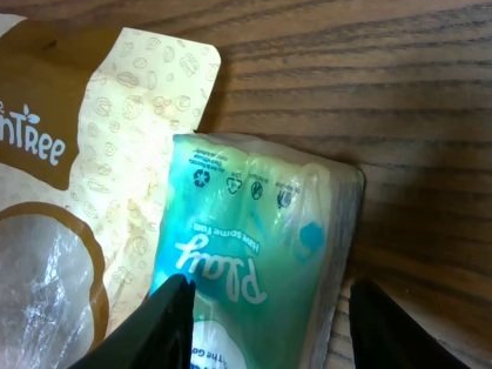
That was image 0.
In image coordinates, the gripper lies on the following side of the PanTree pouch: right.
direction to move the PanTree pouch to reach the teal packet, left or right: right
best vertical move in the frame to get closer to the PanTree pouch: up
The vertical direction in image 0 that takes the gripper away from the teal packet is down.
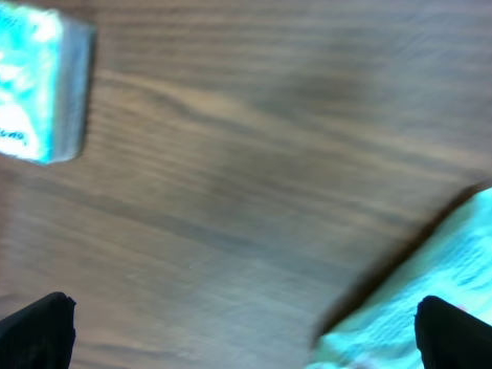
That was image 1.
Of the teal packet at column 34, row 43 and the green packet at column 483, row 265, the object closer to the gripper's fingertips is the green packet.
